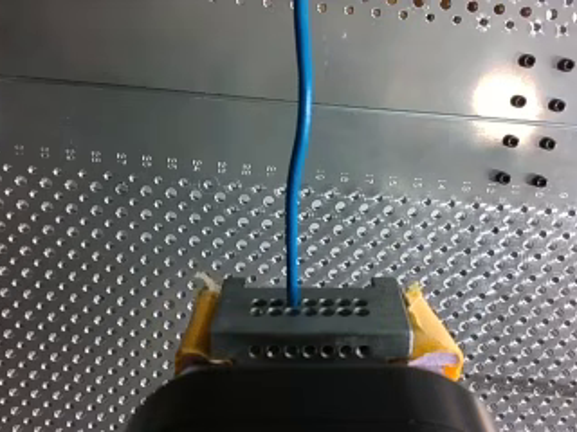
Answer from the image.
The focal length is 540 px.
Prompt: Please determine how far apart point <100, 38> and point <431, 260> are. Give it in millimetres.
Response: 317 millimetres

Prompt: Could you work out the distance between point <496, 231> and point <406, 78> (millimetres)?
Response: 150 millimetres

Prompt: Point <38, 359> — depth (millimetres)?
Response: 491 millimetres

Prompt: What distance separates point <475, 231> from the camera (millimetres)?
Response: 452 millimetres

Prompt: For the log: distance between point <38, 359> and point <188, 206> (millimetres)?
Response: 201 millimetres

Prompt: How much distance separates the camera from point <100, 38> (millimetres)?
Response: 414 millimetres

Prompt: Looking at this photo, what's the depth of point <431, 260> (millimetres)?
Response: 463 millimetres

